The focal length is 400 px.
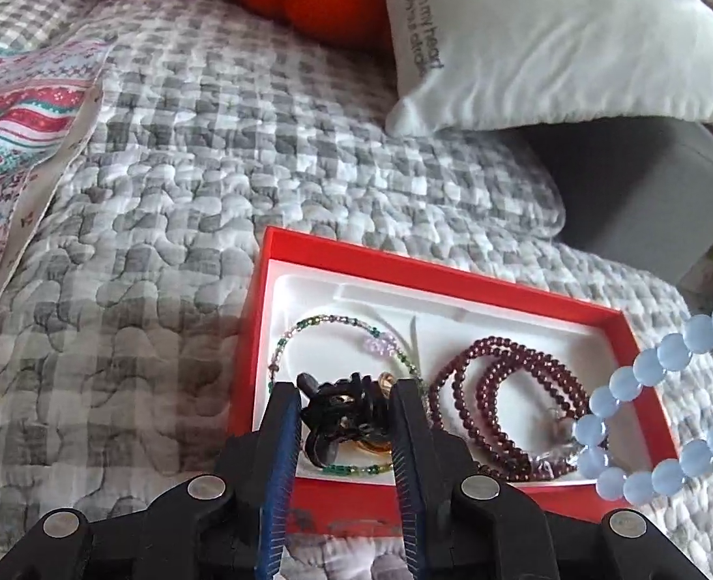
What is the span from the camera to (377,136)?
1.290 feet

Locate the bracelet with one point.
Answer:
[669,412]

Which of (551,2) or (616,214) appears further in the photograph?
(616,214)

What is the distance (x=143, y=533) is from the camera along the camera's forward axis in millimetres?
65

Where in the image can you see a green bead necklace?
[322, 325]

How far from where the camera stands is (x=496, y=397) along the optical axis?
0.602 ft

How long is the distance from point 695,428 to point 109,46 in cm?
55.6

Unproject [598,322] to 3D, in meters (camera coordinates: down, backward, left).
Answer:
(0.017, -0.219, -0.121)

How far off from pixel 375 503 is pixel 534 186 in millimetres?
392

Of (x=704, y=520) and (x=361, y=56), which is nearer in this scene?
(x=704, y=520)

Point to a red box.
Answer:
[629,349]

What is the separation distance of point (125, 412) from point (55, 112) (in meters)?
0.248

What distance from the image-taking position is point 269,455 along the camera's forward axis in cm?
8.9

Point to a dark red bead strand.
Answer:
(506, 399)

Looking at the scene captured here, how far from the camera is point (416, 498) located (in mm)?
80

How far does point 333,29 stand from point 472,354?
0.446 meters

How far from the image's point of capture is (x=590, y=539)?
67mm

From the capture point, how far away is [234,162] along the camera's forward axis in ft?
0.957

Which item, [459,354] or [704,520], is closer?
[459,354]

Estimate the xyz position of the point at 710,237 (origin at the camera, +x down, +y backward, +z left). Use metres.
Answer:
(-0.051, -0.423, -0.389)

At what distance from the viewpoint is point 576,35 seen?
1.112 ft
